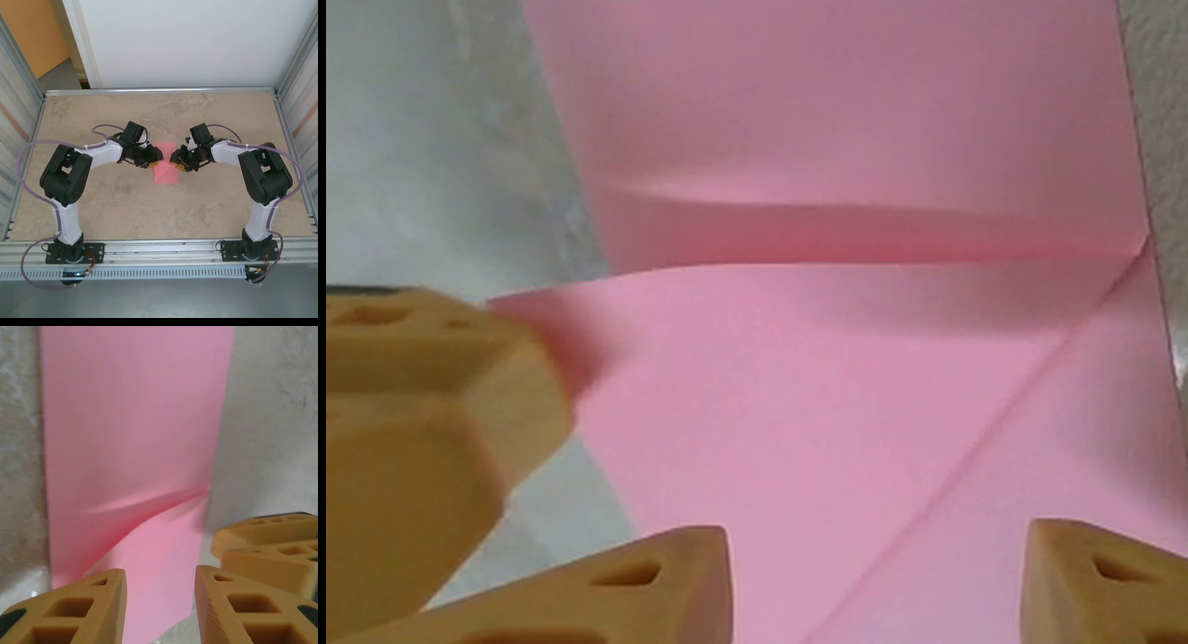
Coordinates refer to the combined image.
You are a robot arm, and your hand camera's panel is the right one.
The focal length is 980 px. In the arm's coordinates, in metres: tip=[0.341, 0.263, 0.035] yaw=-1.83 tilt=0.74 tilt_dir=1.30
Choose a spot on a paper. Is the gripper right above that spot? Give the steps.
Paper: pixel (831, 1)
Spot straight below the gripper: (1024, 448)
Offset right in the picture ≈ -0.028 m
Offset up in the picture ≈ 0.046 m
Picture right, in the arm's axes = (cos(yaw), sin(yaw)) = (cos(-1.83), sin(-1.83)) = (-0.256, -0.967)
Picture up, in the arm's axes = (-sin(yaw), cos(yaw)) = (0.967, -0.256)
Move = offset right × picture right + offset up × picture up = -0.028 × (-0.256, -0.967) + 0.046 × (0.967, -0.256) = (0.052, 0.015) m
New position = tip + move = (0.341, 0.263) + (0.052, 0.015) = (0.393, 0.278) m
Distance to move = √(0.052² + 0.015²) = 0.054 m
Lined up (within 0.02 m)? 0.054 ≥ 0.02, so no
